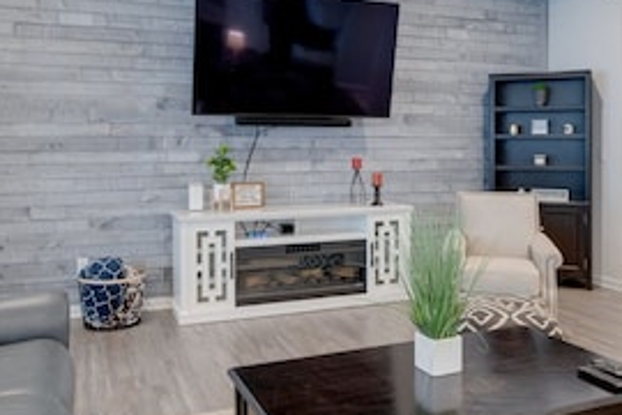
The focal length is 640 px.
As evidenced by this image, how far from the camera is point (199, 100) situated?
4417 mm

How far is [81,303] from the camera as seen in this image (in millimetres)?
4293

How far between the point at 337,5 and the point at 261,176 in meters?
1.39

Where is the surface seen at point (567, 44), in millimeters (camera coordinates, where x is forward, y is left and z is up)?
(5495, -2261, 1440)

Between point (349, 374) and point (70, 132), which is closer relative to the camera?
point (349, 374)

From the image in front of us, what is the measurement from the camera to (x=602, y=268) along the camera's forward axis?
17.5ft

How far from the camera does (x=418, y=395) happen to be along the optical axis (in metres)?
1.92

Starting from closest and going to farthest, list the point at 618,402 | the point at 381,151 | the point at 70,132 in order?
the point at 618,402, the point at 70,132, the point at 381,151

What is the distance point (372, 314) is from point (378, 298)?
343 millimetres

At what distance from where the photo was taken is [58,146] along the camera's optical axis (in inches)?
171

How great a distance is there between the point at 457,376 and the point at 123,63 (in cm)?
331

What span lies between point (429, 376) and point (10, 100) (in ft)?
11.1

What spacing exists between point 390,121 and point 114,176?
2.21 meters

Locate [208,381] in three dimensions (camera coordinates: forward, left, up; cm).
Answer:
(332, 51, -85)

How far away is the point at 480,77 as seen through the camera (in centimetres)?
548

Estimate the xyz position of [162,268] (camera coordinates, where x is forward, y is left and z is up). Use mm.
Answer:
(4631, 1046, -412)

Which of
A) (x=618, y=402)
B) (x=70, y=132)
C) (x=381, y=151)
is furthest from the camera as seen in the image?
(x=381, y=151)

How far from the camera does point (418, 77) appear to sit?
5259mm

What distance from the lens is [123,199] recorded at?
178 inches

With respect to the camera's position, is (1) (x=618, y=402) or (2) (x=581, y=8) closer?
(1) (x=618, y=402)

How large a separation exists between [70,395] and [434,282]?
1.23 m

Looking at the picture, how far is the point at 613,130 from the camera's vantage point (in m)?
5.09

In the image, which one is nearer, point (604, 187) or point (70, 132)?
point (70, 132)
